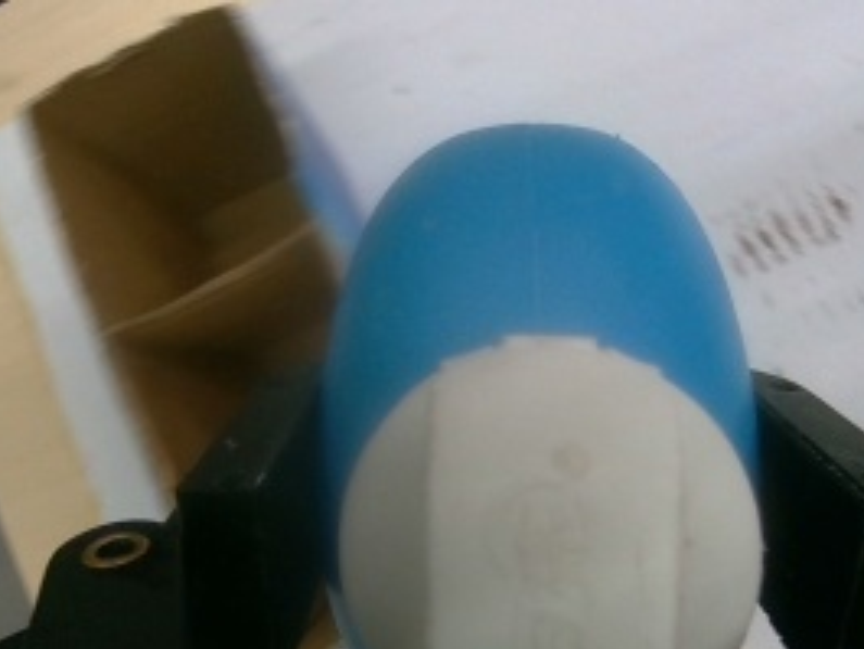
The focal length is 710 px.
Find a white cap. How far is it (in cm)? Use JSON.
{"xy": [552, 543], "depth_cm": 5.8}
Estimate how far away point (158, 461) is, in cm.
27.8
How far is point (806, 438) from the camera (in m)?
0.08
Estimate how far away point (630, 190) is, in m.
0.09
